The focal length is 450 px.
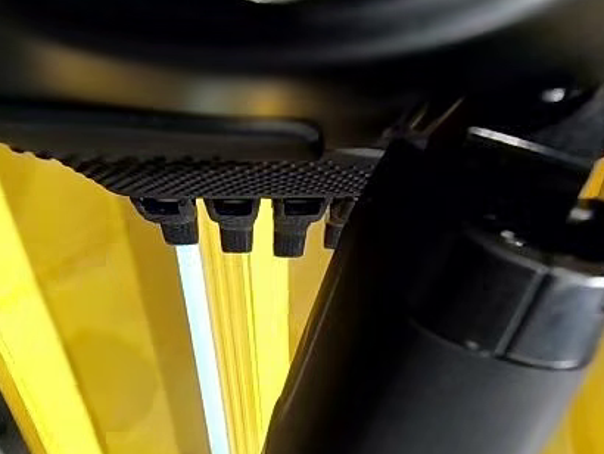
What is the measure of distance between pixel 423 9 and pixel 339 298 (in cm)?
4.4

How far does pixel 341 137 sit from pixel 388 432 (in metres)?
0.049

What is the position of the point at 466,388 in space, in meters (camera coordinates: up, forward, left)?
(-0.025, 0.068, -0.025)

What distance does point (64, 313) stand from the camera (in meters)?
0.703

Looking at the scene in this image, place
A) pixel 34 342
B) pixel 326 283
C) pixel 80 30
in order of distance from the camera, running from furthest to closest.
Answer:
1. pixel 34 342
2. pixel 326 283
3. pixel 80 30

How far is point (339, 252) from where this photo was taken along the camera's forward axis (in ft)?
0.259

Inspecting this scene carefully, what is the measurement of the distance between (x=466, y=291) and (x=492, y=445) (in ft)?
0.092

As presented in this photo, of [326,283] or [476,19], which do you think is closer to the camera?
[476,19]

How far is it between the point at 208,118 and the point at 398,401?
0.174 feet

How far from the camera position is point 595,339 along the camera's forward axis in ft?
0.214

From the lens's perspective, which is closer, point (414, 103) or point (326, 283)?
point (414, 103)

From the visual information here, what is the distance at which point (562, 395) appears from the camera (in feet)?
0.227

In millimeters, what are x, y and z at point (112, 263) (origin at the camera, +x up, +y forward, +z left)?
(-66, 799, 351)

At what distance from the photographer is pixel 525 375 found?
0.216ft

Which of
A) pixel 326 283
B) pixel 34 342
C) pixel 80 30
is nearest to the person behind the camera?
pixel 80 30

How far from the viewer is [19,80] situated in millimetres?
55

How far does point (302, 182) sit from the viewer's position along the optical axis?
0.101 meters

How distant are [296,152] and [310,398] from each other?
45 millimetres

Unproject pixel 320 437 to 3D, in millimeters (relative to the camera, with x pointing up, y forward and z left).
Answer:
(-39, 80, -4)

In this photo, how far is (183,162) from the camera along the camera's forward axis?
87mm

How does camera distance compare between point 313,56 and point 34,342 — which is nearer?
point 313,56

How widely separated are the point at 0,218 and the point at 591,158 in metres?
0.697

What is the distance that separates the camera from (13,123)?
6.0 cm
